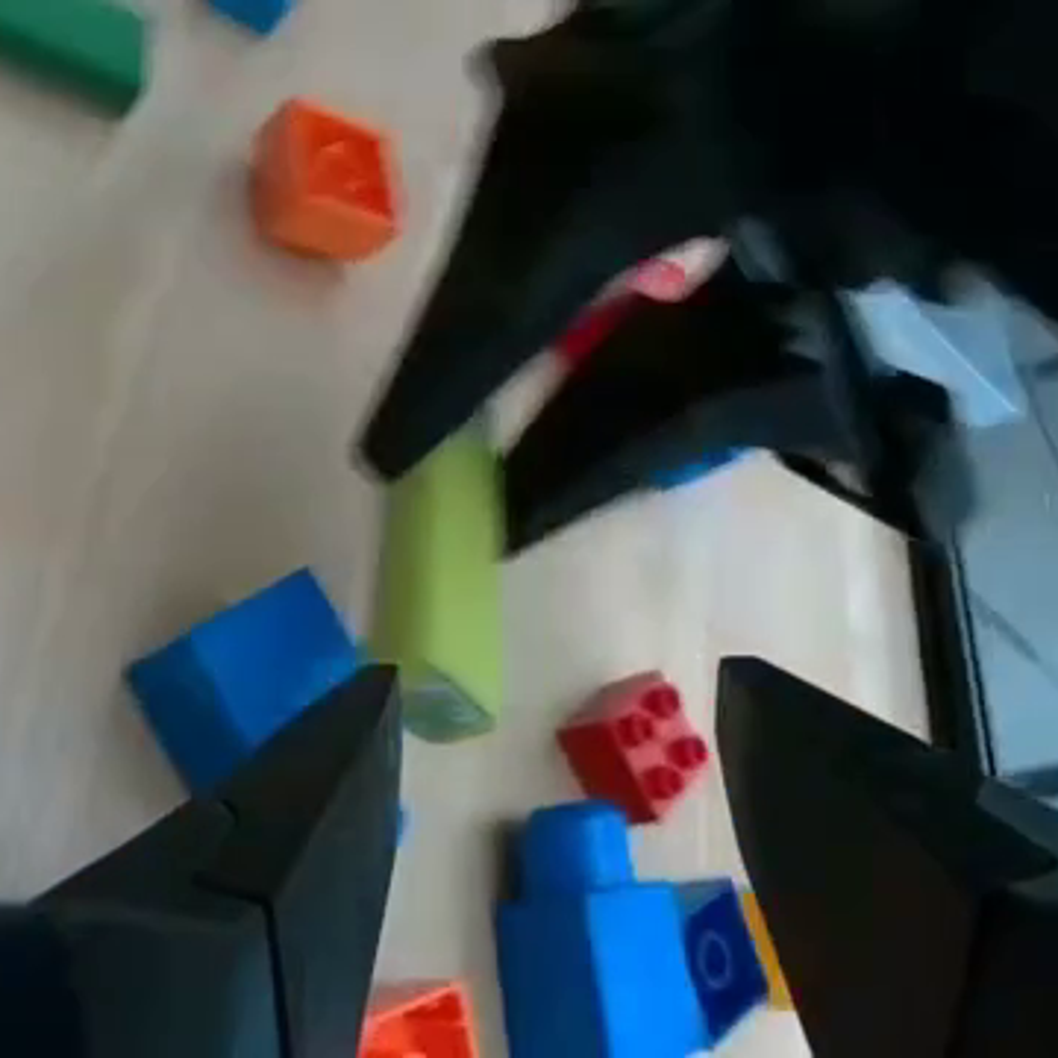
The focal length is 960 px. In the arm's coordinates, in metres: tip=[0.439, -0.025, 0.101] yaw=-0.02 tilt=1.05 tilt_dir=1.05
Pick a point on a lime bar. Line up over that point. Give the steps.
Lime bar: at (445, 601)
Where the gripper would land: (151, 838)
Error right in the picture ≈ 0.008 m
Error up in the picture ≈ 0.025 m
Picture right, in the arm's axes = (cos(yaw), sin(yaw)) = (cos(-0.02), sin(-0.02)) = (1.000, -0.020)
Picture up, in the arm's axes = (-sin(yaw), cos(yaw)) = (0.020, 1.000)
Move = error right * picture right + error up * picture up = 0.008 * (1.000, -0.020) + 0.025 * (0.020, 1.000) = (0.009, 0.025) m
Target = tip + move = (0.439, -0.025) + (0.009, 0.025) = (0.448, 0.000) m
Length of the move = sqrt(0.009^2 + 0.025^2) = 0.027 m
Lined up before the move (within 0.02 m)? 0.027 >= 0.02, so no
